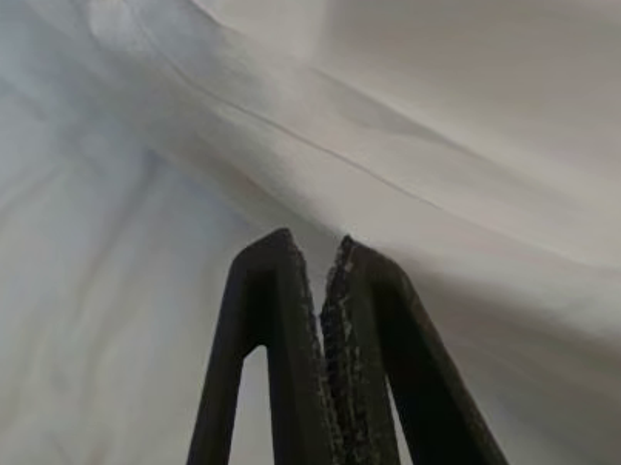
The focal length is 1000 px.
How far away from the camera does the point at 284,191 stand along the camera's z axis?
20.0 centimetres

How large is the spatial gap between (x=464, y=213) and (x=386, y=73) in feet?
0.104

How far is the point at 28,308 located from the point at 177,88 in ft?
0.365

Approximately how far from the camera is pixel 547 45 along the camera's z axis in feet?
0.651

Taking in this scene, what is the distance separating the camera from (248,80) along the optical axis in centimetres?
20.0

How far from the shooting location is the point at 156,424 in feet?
0.893

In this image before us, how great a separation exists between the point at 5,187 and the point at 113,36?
10.5 cm

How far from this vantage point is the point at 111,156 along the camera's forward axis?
1.090 ft

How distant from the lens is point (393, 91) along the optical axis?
20.2 cm

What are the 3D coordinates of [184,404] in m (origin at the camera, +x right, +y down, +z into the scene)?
(-0.035, 0.048, 0.274)

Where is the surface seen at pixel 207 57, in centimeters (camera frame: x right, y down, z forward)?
(-2.1, -3.5, 20.3)

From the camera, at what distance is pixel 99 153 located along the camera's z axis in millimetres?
334

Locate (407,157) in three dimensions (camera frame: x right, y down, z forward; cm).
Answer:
(1.9, -1.4, 20.1)

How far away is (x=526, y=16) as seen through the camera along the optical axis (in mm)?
194

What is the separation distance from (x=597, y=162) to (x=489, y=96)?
0.025m

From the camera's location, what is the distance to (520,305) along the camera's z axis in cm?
18.2
